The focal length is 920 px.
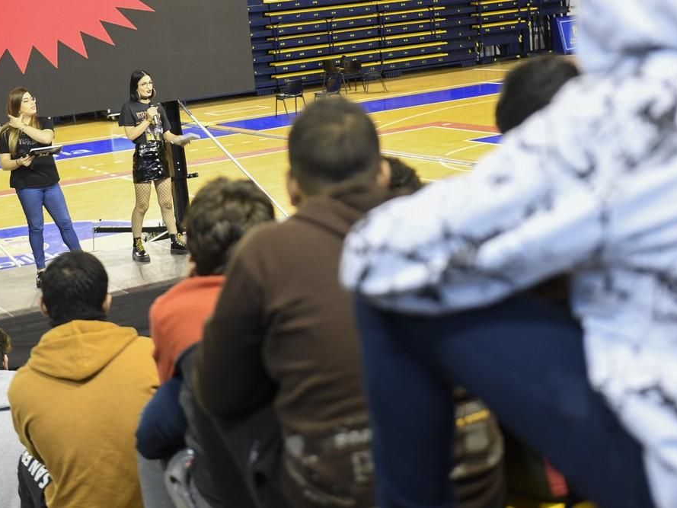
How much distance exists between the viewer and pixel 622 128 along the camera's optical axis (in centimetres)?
86

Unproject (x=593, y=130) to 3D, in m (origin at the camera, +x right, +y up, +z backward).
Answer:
(0.24, 0.12, -0.87)

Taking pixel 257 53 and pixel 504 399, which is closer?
pixel 504 399

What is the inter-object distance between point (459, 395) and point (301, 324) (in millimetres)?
256

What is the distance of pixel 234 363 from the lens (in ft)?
4.48

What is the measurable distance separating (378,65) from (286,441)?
64.5ft

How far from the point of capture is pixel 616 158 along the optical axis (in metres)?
0.86

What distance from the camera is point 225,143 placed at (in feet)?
44.5

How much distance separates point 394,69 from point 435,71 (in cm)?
124

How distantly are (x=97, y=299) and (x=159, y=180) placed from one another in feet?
15.8

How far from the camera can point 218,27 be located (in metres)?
6.93

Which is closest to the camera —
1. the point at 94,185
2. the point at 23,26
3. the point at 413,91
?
the point at 23,26

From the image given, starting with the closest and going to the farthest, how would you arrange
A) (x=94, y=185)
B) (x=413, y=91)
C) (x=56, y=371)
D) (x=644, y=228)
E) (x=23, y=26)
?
(x=644, y=228) → (x=56, y=371) → (x=23, y=26) → (x=94, y=185) → (x=413, y=91)

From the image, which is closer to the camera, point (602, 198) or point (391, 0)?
point (602, 198)

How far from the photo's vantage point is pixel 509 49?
22.9 metres

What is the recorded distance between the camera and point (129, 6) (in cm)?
653

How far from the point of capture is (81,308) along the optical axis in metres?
2.47

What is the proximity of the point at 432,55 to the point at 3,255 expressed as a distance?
14.8m

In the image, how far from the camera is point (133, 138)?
6.96 metres

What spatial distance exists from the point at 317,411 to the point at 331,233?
265mm

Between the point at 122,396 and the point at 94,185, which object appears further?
the point at 94,185

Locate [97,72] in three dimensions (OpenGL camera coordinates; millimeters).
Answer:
(-1716, 1292, -6560)

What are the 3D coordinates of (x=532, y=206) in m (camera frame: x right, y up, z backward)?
(0.19, 0.05, -0.88)
